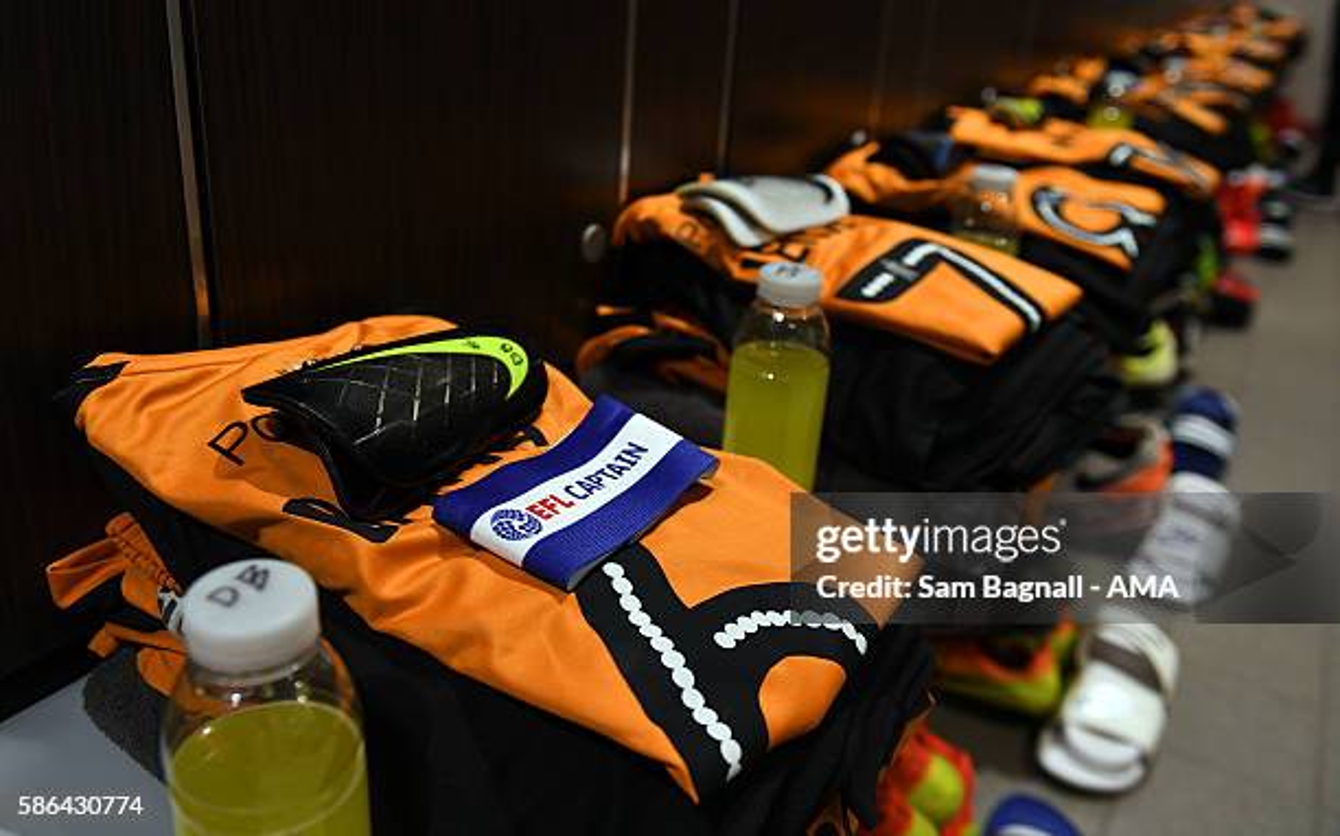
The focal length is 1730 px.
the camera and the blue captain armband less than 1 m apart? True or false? true
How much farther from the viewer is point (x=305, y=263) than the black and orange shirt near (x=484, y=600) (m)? about 0.173 m
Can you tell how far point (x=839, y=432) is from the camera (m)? about 1.048 m
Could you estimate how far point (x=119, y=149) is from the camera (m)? about 0.795 m
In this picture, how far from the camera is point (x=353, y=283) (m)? about 0.937 m
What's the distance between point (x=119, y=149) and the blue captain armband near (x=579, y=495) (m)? about 0.265 m
